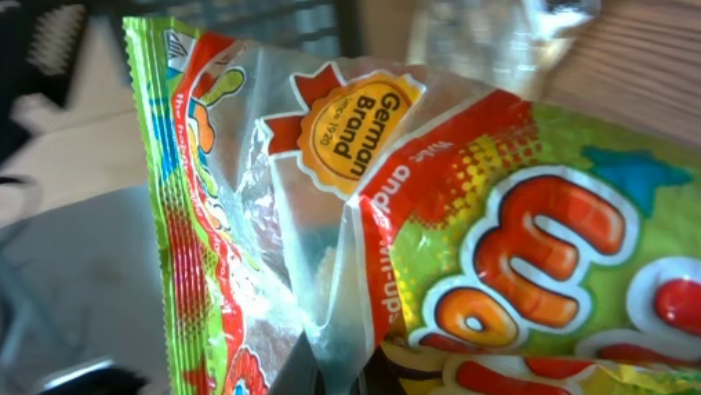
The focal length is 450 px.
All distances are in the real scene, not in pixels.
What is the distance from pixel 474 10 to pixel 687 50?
4.59 inches

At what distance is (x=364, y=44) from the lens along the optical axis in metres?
0.559

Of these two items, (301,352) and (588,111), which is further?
(588,111)

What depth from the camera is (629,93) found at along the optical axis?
0.236 meters

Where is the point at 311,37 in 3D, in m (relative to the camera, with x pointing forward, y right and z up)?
(0.519, -0.046, 0.187)

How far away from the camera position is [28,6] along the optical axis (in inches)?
6.54

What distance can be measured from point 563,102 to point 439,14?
106mm

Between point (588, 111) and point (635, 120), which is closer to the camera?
point (635, 120)

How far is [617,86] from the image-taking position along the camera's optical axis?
0.242 metres

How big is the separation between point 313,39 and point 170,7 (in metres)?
0.160

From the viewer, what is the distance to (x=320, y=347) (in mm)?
76

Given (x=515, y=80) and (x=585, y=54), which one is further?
(x=515, y=80)

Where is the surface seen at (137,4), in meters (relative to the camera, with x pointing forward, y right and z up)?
(0.436, -0.214, 0.193)

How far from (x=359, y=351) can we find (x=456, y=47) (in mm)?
285

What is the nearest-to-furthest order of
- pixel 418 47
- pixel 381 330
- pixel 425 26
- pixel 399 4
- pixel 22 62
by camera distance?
pixel 381 330
pixel 22 62
pixel 425 26
pixel 418 47
pixel 399 4

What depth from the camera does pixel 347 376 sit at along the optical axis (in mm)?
75

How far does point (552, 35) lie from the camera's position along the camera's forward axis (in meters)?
0.242

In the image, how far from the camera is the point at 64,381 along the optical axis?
1.357 feet

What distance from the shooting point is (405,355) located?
83 mm

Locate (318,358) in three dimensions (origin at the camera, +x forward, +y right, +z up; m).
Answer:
(0.076, -0.006, -0.027)

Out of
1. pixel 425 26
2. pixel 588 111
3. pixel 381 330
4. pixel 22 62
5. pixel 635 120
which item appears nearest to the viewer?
pixel 381 330

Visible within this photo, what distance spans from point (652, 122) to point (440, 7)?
0.154 meters
